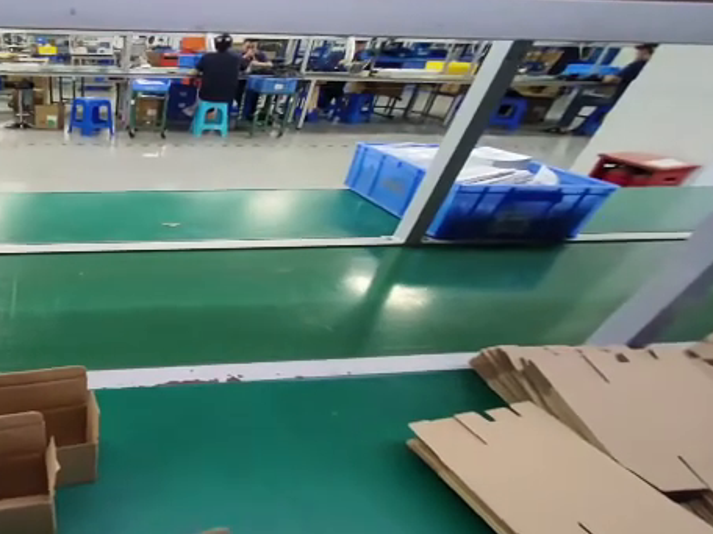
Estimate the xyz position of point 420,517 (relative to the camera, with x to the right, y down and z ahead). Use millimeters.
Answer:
(50, 302, 543)

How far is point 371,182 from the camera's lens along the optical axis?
5.045ft

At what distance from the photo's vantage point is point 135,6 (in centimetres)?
34.1

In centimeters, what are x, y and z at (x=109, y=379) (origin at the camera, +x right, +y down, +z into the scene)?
(-27.9, 19.2, 56.8)

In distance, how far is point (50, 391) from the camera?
389 millimetres

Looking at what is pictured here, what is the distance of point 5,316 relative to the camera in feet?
2.987

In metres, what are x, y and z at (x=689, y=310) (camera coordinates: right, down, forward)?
(0.417, 0.078, 1.010)

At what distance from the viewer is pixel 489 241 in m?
1.448

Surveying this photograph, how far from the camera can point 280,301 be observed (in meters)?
1.191

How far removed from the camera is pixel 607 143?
14.146 feet

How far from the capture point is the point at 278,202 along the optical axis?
5380 millimetres

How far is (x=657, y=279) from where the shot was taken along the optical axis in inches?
36.11
